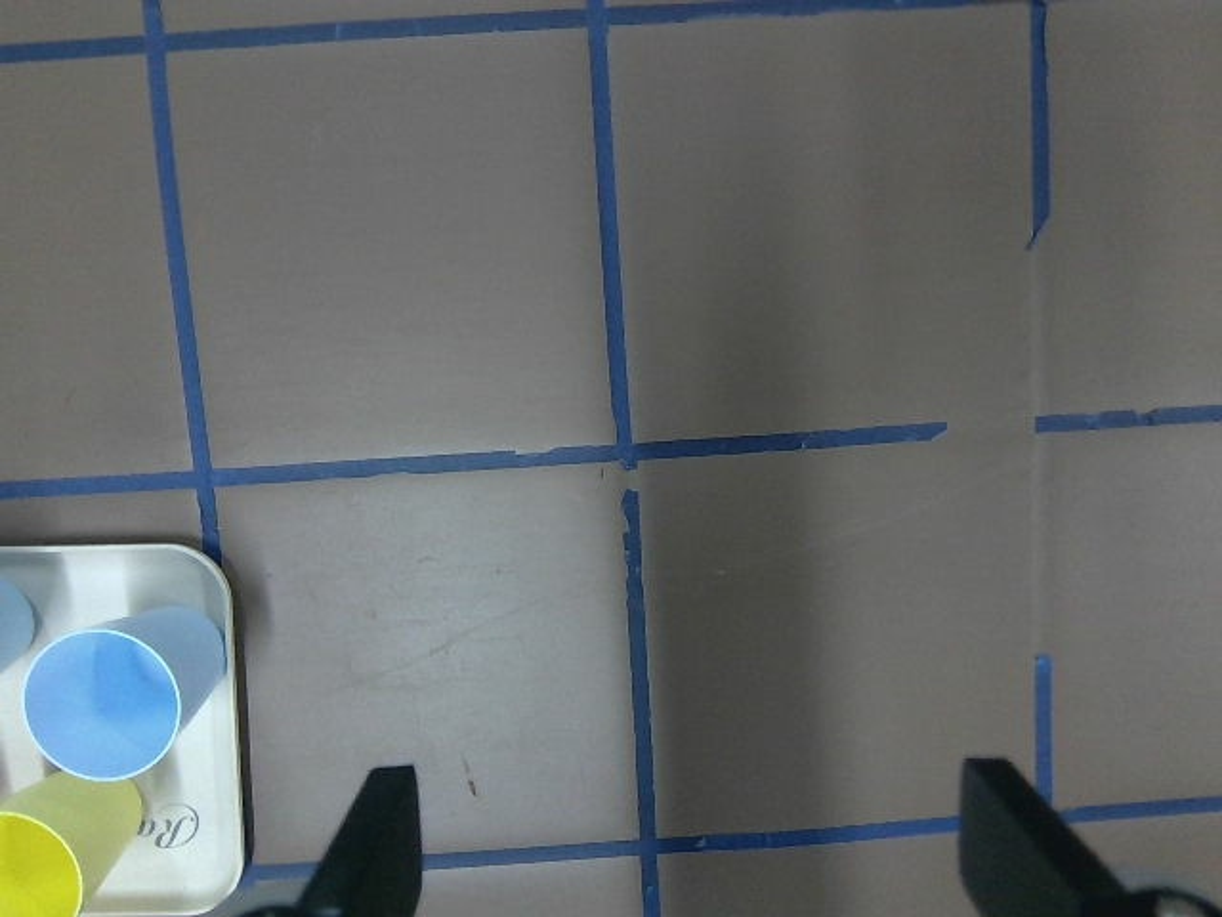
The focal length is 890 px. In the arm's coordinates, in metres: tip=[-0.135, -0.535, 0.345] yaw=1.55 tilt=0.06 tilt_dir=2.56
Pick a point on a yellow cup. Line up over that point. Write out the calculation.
Yellow cup: at (69, 826)
Spot straight below the gripper: (622, 525)
Gap right in the image ≈ -0.283 m
Gap up in the image ≈ -0.138 m
Image right, in the arm's axes = (cos(yaw), sin(yaw)) = (cos(1.55), sin(1.55)) = (0.021, 1.000)
Image up, in the arm's axes = (-sin(yaw), cos(yaw)) = (-1.000, 0.021)
Move = gap right × image right + gap up × image up = -0.283 × (0.021, 1.000) + (-0.138) × (-1.000, 0.021) = (0.132, -0.286) m
Goal = tip + move = (-0.135, -0.535) + (0.132, -0.286) = (-0.003, -0.821) m
Distance to move = √(0.132² + (-0.286)²) = 0.315 m
Lined up to begin with (within 0.02 m)? 0.315 ≥ 0.02, so no
